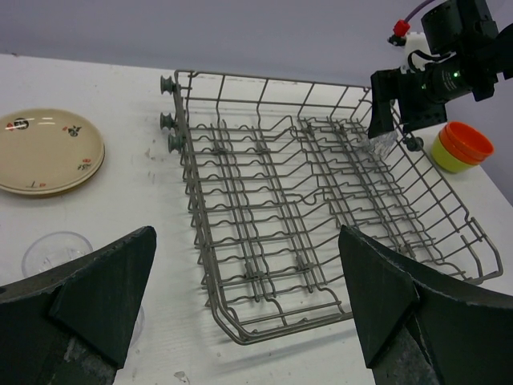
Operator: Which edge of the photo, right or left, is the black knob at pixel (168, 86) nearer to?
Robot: Left
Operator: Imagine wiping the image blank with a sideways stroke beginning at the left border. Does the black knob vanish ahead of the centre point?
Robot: Yes
